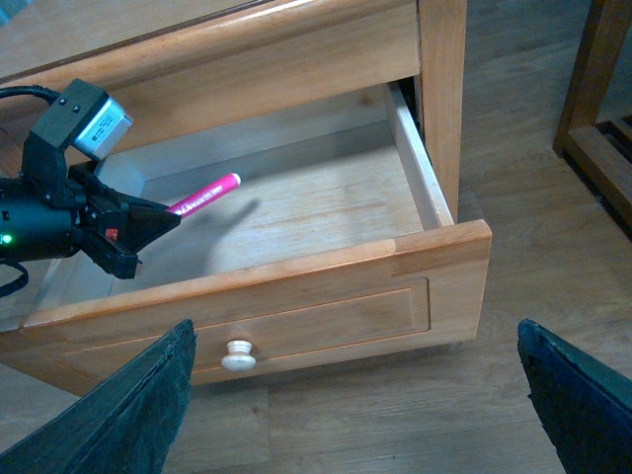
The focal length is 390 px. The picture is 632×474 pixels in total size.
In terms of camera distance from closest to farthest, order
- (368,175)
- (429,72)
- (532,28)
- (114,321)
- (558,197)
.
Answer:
1. (114,321)
2. (429,72)
3. (368,175)
4. (558,197)
5. (532,28)

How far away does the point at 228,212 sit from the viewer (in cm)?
44.5

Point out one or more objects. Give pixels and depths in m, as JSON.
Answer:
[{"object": "marker", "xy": [209, 193], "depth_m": 0.409}, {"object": "drawer", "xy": [326, 297], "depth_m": 0.256}, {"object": "round pale knob", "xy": [238, 354], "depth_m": 0.288}]

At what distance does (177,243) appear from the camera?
17.10 inches

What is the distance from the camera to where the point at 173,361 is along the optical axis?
8.8 cm

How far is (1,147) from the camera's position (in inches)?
14.46

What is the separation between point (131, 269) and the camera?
283 millimetres

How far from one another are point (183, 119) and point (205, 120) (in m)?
0.02

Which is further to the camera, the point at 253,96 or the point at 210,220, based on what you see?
the point at 210,220

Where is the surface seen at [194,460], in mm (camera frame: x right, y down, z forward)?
(-189, 337, 600)

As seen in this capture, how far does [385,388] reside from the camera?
0.60 meters

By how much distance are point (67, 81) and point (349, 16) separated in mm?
231

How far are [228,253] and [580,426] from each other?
0.36 metres

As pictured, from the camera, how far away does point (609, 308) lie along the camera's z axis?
1.943ft

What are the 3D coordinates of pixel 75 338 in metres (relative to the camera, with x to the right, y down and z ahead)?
(-0.174, 0.070, 0.280)

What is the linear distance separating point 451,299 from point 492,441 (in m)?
0.37

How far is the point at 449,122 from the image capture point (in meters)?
0.39

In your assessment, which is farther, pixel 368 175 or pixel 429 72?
pixel 368 175
